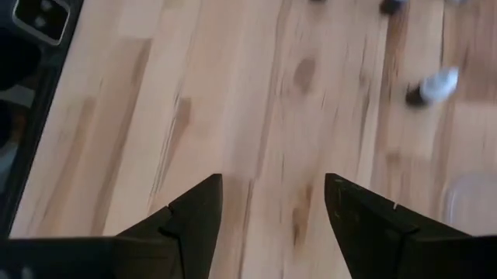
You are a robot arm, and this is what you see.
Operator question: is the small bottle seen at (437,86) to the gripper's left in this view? no
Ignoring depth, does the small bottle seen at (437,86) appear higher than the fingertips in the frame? yes
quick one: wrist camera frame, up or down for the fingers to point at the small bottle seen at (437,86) up
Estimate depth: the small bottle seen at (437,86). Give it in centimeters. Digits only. 17.6
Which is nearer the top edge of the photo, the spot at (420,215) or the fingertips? the fingertips
